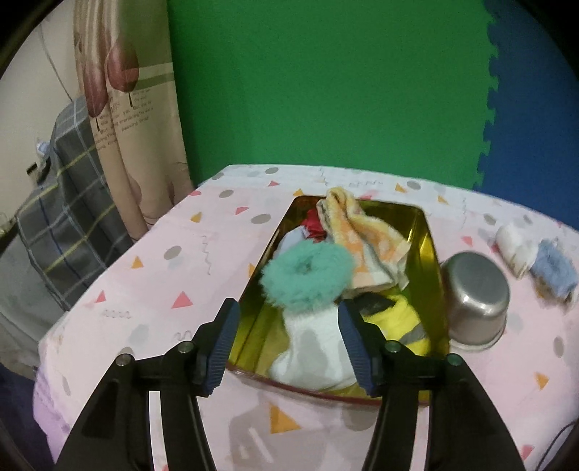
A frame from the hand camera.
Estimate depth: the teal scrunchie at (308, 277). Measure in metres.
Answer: About 0.179 m
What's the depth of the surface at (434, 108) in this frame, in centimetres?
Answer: About 30.4 cm
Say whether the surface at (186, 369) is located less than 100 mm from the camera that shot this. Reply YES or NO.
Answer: YES
